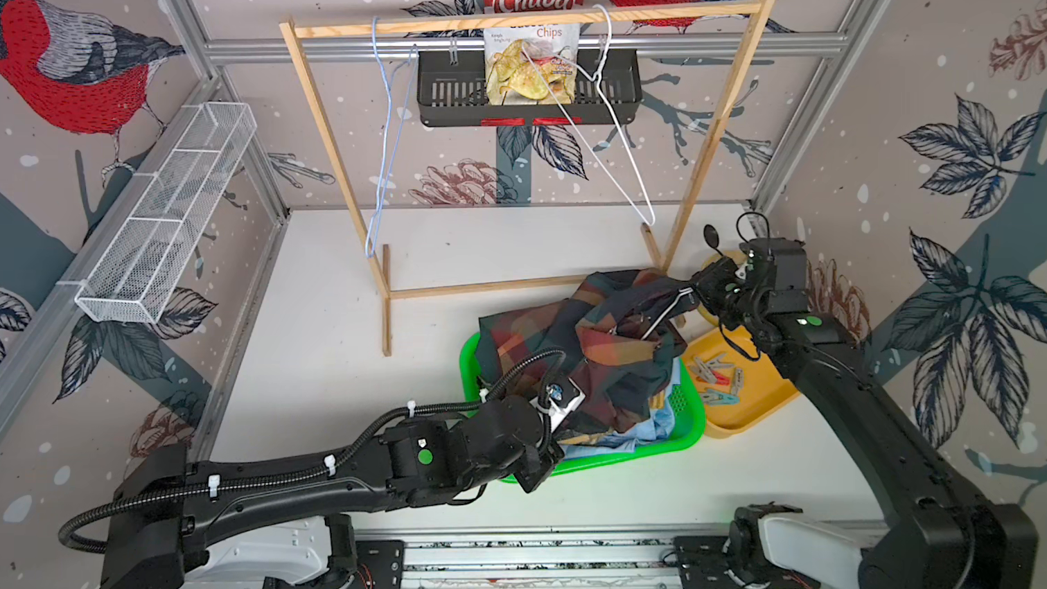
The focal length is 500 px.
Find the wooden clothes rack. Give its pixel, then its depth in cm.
(656, 272), 96.6 cm
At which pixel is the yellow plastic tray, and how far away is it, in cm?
(736, 389), 92.4 cm
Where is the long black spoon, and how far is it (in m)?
(710, 234), 1.073 m
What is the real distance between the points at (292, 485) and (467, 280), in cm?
65.4
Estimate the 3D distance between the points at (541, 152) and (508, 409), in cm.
76.9
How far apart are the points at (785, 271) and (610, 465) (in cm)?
37.7
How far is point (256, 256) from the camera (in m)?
1.192
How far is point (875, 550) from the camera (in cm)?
43.7
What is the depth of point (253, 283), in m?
1.161
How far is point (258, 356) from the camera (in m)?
0.987
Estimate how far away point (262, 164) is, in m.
1.171
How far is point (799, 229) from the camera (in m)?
1.139
